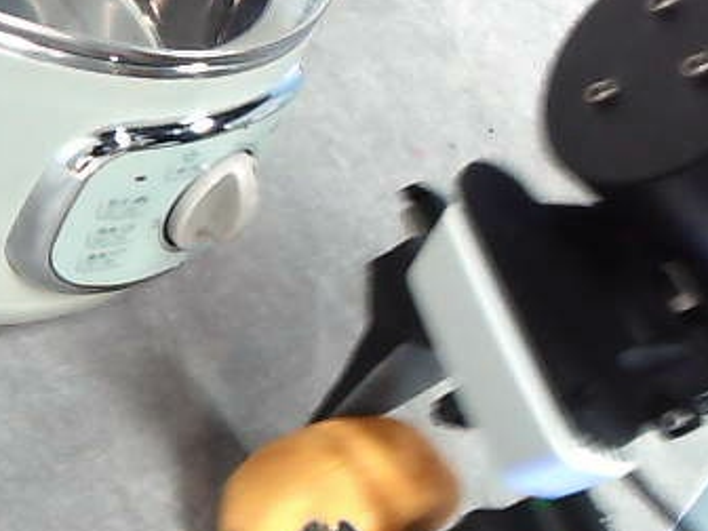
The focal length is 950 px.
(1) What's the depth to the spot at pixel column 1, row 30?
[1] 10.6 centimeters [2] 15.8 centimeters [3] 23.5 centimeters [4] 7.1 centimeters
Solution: 3
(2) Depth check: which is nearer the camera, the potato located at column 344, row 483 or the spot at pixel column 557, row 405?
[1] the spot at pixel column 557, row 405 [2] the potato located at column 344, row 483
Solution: 1
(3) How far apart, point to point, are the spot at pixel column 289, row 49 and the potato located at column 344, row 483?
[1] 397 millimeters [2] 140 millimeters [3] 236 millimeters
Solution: 2
